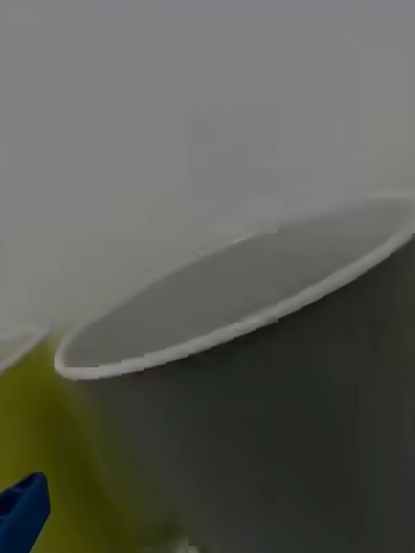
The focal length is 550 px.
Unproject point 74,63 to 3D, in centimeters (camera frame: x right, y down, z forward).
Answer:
(-8.0, -13.0, 35.4)

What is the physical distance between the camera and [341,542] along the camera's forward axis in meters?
0.234

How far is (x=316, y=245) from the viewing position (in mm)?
307

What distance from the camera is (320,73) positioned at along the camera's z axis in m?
0.331

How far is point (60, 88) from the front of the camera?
1.183ft

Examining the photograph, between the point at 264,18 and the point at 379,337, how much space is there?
0.209 meters

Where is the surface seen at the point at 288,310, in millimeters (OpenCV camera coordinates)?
(28, 12, 190)

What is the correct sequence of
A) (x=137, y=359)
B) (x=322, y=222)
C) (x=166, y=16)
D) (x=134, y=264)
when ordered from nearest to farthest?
(x=137, y=359), (x=322, y=222), (x=166, y=16), (x=134, y=264)

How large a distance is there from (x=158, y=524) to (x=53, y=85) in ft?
1.189

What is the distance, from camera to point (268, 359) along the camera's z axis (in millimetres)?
198

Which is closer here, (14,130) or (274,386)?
(274,386)

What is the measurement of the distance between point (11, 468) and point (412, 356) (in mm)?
227

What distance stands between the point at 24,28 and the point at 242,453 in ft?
0.947

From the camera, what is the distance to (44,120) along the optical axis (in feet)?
1.208

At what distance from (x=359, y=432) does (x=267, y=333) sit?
0.066 m

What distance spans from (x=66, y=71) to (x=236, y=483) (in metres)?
0.269

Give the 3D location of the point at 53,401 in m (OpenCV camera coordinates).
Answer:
(-0.099, 0.081, 0.357)

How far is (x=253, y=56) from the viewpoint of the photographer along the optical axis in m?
0.334

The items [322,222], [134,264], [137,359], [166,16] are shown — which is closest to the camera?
[137,359]

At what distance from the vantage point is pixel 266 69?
33.5 centimetres

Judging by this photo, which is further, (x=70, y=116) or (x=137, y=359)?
(x=70, y=116)

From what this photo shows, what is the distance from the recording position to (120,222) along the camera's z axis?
0.381m

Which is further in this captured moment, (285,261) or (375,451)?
(285,261)
